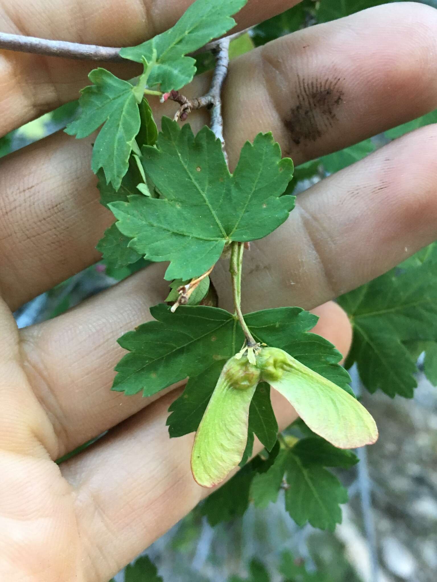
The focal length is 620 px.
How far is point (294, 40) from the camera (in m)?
0.129
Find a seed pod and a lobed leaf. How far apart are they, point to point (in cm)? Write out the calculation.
Seed pod: at (225, 423), depth: about 9.2 cm
Lobed leaf: at (270, 334), depth: about 10.6 cm
Offset in the image plane: about 1.4 cm
Depth offset = 10.6 - 9.2 = 1.4 cm
Distance = sqrt(offset in the image plane^2 + depth offset^2) = sqrt(1.4^2 + 1.4^2) = 2.0 cm
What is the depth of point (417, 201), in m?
0.126
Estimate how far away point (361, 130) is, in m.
0.132
